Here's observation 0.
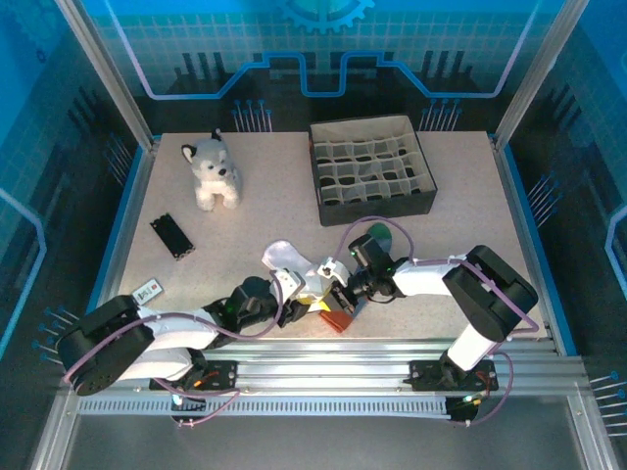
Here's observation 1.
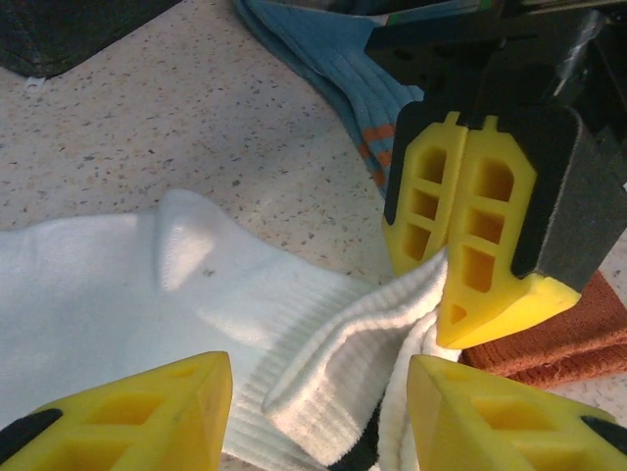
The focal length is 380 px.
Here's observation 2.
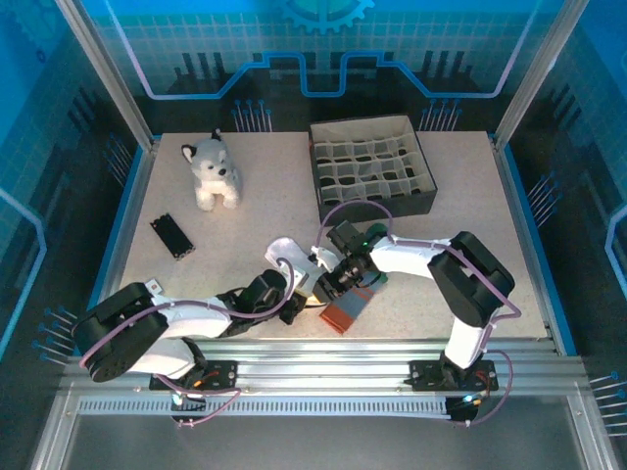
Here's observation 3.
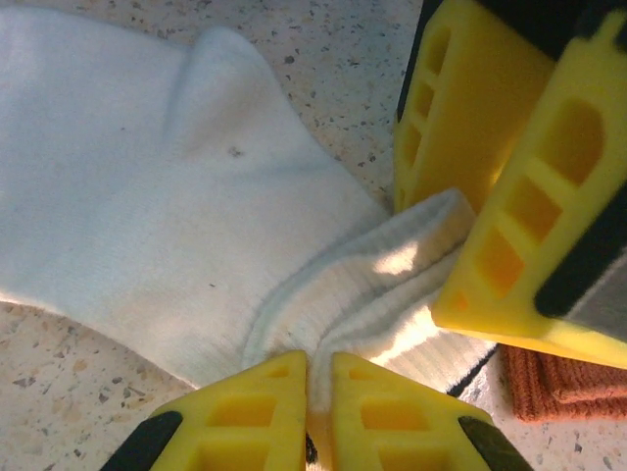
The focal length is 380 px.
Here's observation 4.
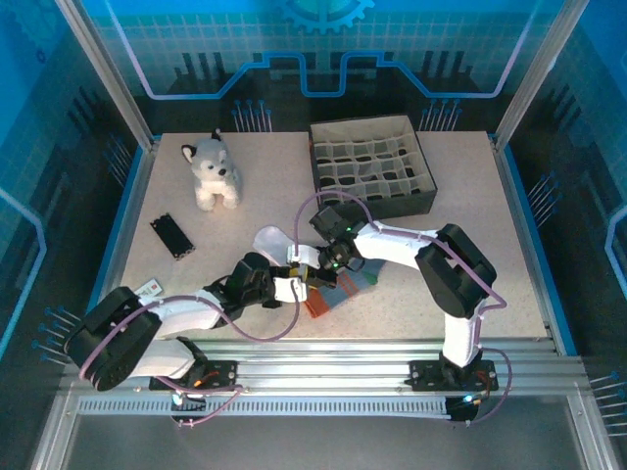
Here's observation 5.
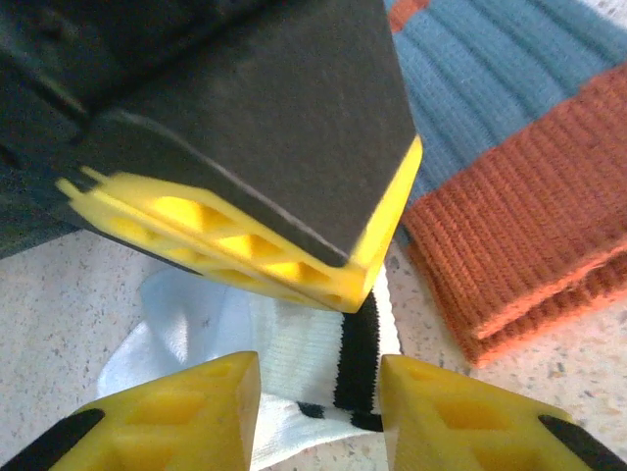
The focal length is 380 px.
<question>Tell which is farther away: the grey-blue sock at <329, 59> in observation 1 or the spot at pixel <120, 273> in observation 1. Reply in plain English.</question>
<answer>I think the grey-blue sock at <329, 59> in observation 1.</answer>
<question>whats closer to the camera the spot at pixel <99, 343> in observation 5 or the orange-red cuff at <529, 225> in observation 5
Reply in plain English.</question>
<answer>The orange-red cuff at <529, 225> in observation 5 is nearer the lens.</answer>
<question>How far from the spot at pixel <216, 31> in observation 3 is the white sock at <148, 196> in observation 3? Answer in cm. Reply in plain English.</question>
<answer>roughly 6.2 centimetres</answer>
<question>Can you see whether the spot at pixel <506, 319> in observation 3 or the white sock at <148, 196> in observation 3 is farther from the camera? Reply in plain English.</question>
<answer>The white sock at <148, 196> in observation 3 is further.</answer>
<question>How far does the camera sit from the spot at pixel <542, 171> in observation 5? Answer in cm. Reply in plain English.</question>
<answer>That's 9.7 centimetres.</answer>
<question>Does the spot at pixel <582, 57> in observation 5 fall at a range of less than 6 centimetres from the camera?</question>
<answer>no</answer>
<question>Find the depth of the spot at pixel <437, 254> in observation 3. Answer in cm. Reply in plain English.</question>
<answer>9.9 centimetres.</answer>
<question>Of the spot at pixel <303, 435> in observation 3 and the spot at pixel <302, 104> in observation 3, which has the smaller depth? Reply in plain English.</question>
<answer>It looks like the spot at pixel <303, 435> in observation 3 is nearer.</answer>
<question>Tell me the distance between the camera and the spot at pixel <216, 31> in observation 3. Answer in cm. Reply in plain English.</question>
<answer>It's roughly 12.4 centimetres from the lens.</answer>
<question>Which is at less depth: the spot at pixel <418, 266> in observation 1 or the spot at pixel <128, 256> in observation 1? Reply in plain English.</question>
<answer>The spot at pixel <418, 266> in observation 1 is in front.</answer>
